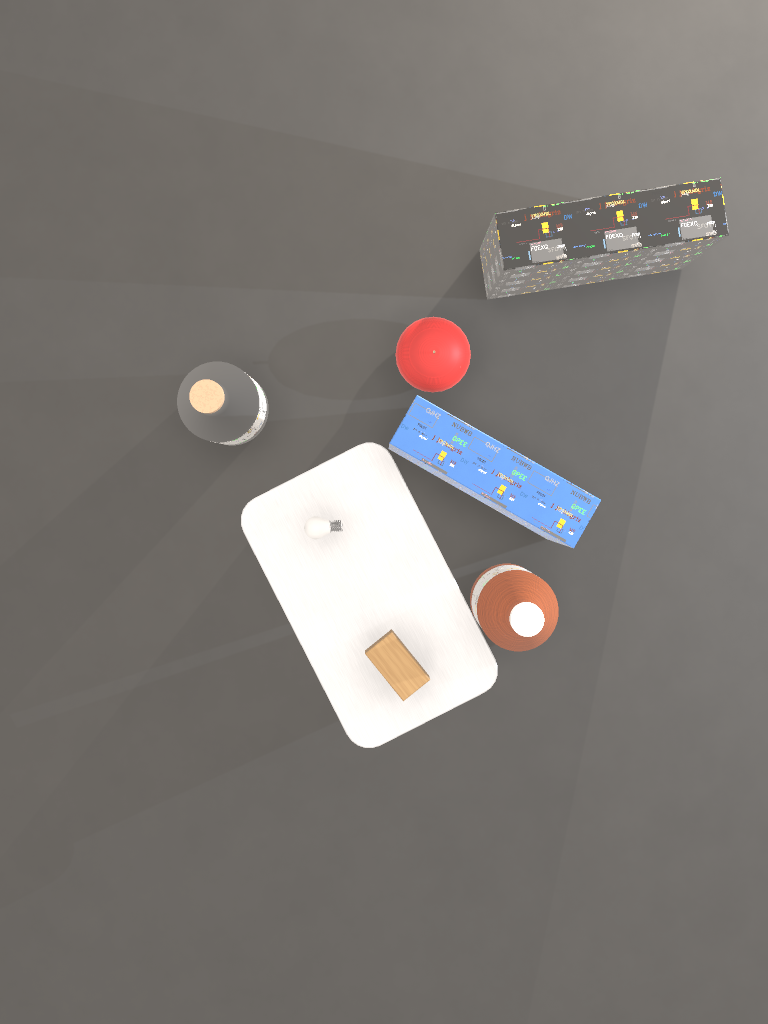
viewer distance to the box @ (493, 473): 1.76 m
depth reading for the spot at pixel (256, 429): 1.97 m
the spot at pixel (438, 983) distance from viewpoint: 2.05 m
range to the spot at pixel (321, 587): 1.88 m
